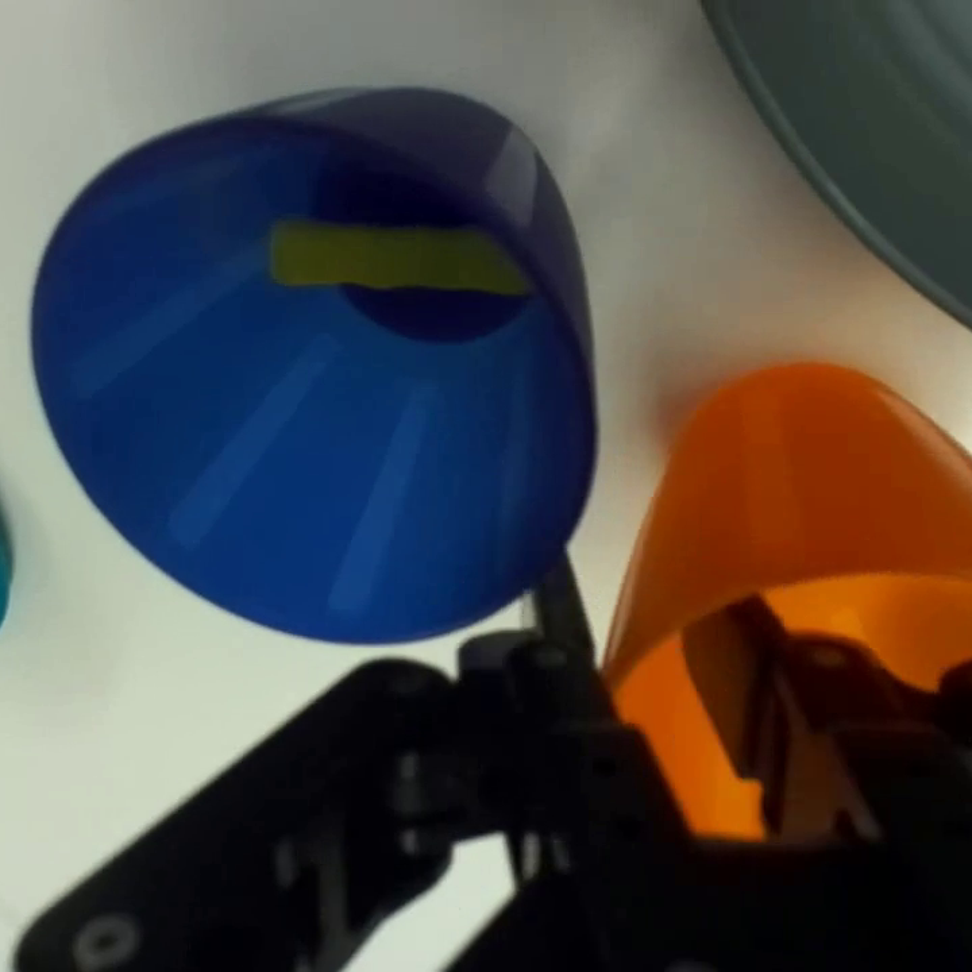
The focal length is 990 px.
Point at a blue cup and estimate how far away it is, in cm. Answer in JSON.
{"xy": [313, 346], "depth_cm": 18.8}
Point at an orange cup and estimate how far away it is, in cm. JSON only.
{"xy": [830, 510], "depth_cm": 14.5}
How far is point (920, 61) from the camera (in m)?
0.14
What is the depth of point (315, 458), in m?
0.17
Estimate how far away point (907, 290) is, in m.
0.18
